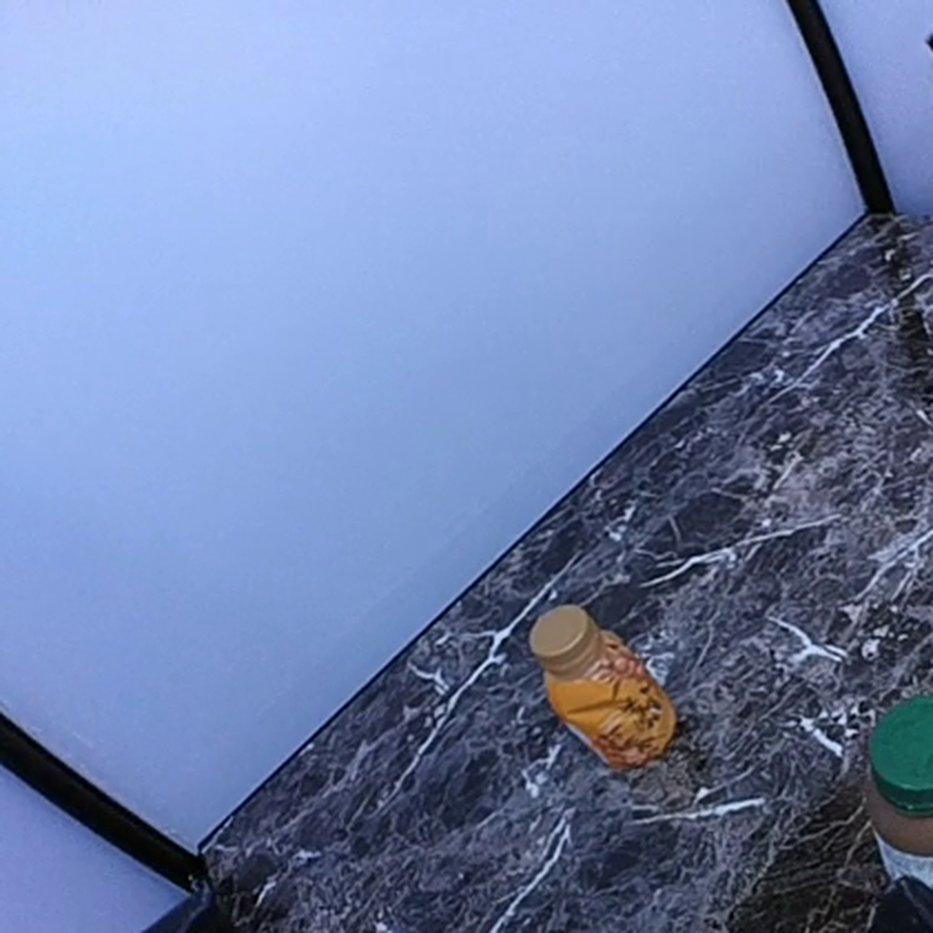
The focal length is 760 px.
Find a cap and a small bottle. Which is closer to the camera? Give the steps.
Cap: at (925, 759), depth ≈ 22.5 cm
Small bottle: at (599, 685), depth ≈ 44.5 cm
Comparison: 22.5 < 44.5
Answer: cap
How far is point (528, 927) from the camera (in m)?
0.43
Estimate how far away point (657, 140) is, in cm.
74.4
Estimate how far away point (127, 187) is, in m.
0.50
